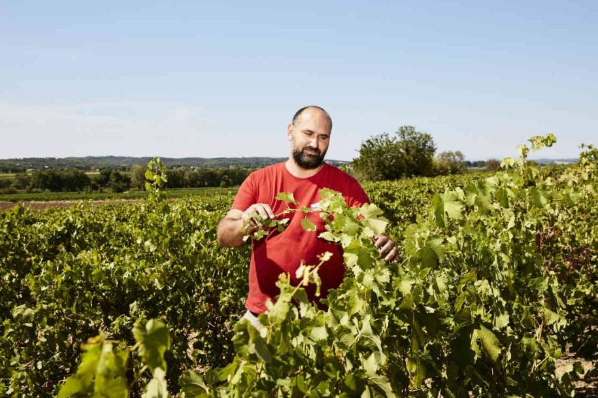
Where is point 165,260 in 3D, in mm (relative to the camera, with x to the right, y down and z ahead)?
(-1332, 614, 4204)

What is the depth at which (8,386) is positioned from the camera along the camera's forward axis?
10.2 feet

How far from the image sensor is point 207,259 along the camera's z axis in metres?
4.08

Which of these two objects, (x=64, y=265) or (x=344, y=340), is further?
(x=64, y=265)

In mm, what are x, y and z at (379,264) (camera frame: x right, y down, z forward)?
(278, 226, 1431)

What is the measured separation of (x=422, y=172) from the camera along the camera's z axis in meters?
60.3

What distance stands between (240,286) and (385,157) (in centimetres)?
5364

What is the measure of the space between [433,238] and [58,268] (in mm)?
3812

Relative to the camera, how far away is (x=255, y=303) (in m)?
2.69

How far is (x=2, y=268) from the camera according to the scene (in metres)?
5.49

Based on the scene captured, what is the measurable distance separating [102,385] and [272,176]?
2.16 meters

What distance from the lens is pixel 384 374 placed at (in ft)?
4.98

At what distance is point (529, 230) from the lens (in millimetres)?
2499

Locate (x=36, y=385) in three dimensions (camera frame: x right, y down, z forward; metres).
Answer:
(-1.95, 1.38, 3.17)

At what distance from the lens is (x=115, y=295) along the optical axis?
3696 mm

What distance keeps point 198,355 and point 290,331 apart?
3172 millimetres

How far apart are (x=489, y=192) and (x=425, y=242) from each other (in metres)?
0.59

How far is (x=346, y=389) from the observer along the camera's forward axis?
4.33 ft

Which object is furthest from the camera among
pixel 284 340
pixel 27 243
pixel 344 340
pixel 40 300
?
pixel 27 243

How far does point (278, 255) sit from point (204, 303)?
1701mm

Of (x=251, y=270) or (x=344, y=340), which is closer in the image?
(x=344, y=340)

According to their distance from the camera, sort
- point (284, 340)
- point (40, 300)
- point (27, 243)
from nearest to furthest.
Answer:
point (284, 340)
point (40, 300)
point (27, 243)
